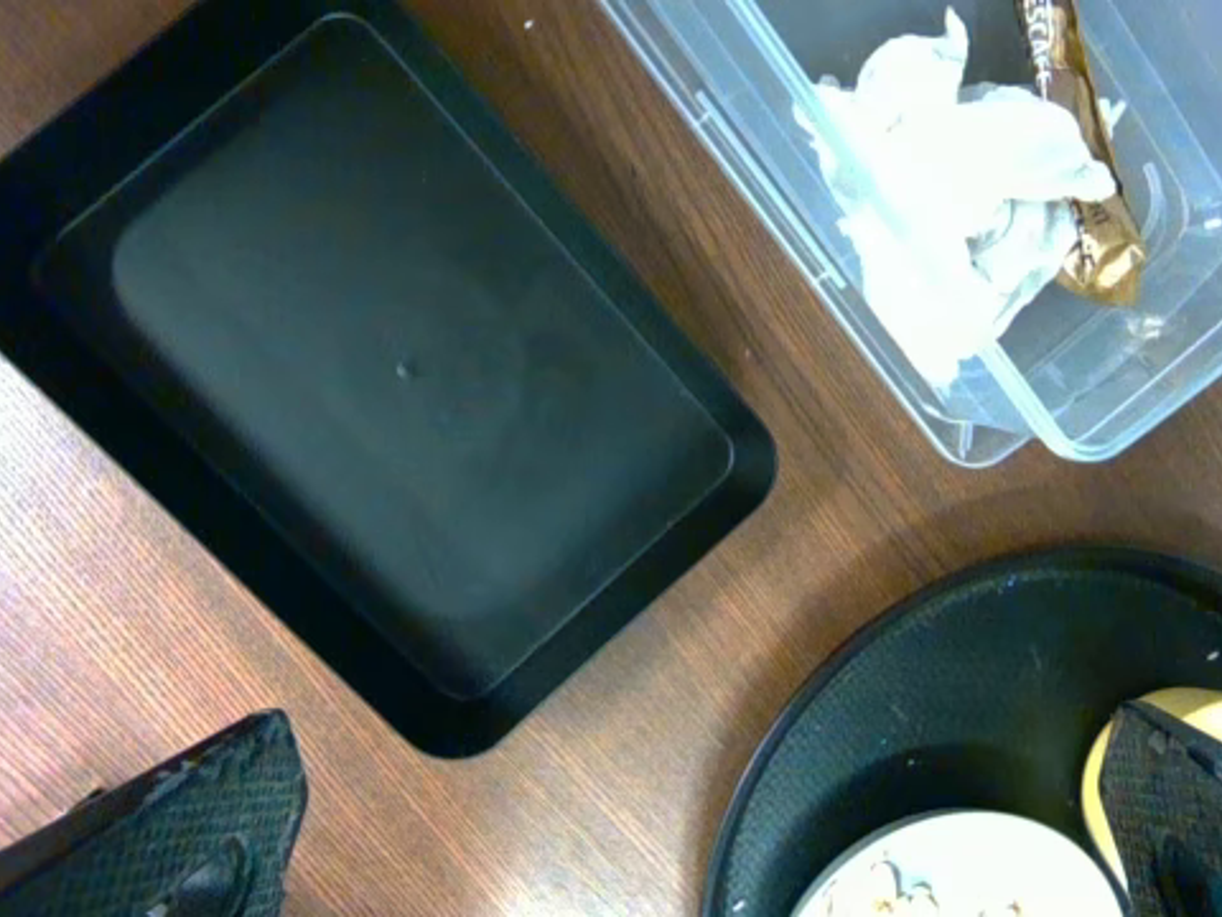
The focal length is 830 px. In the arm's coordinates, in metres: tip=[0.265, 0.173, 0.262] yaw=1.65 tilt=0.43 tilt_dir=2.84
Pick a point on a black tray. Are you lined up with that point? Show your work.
Black tray: pixel (276, 258)
Going straight down, the gripper lands at: (600, 502)
Error right in the picture ≈ -0.131 m
Error up in the picture ≈ 0.101 m
Picture right, in the arm's axes = (cos(yaw), sin(yaw)) = (cos(1.65), sin(1.65)) = (-0.079, 0.997)
Picture up, in the arm's axes = (-sin(yaw), cos(yaw)) = (-0.997, -0.079)
Move = error right * picture right + error up * picture up = -0.131 * (-0.079, 0.997) + 0.101 * (-0.997, -0.079) = (-0.090, -0.139) m
New position = tip + move = (0.265, 0.173) + (-0.090, -0.139) = (0.175, 0.034) m
Distance to move = sqrt((-0.090)^2 + (-0.139)^2) = 0.166 m
Lined up (within 0.02 m)? 0.166 >= 0.02, so no
